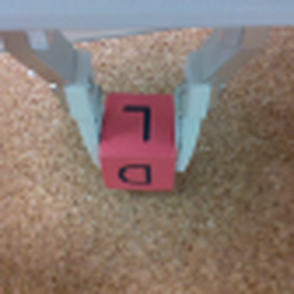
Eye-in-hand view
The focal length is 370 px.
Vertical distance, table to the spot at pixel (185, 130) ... 1.7 in
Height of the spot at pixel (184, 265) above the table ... 0.0 in
